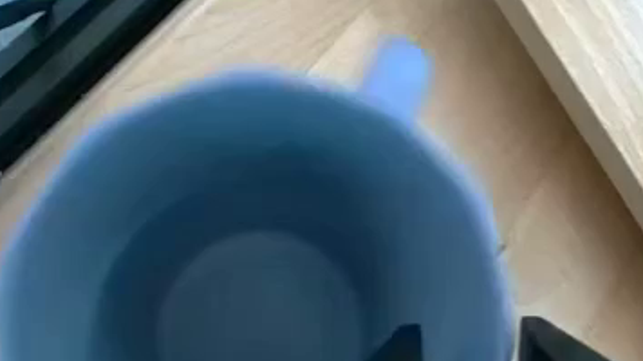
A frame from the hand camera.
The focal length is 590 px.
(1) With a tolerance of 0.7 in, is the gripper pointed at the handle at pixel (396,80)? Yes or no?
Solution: No
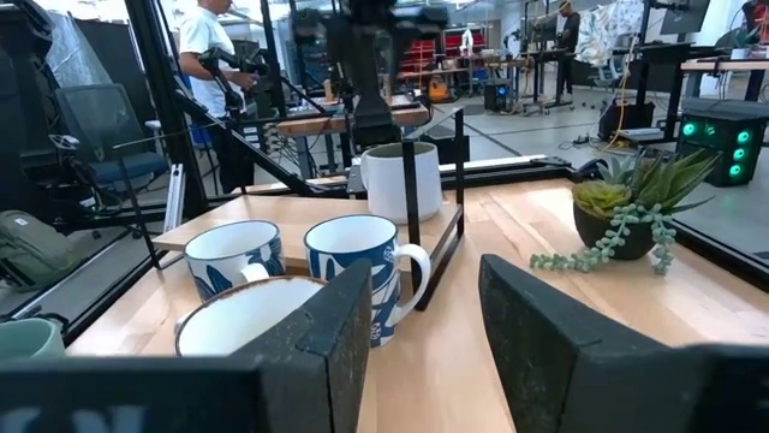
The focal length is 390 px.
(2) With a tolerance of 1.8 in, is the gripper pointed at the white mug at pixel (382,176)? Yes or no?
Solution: No
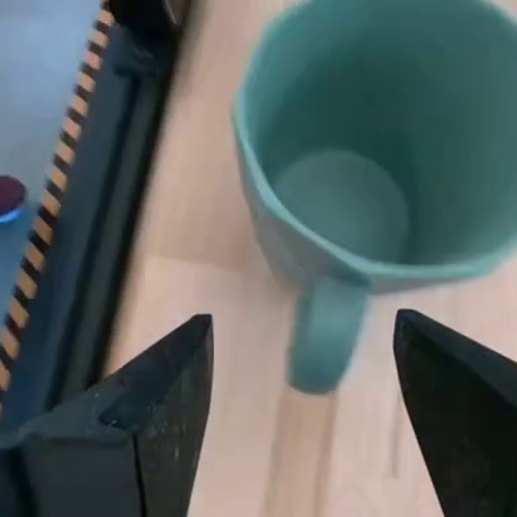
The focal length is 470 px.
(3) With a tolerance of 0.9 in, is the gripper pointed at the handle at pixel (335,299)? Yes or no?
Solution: Yes
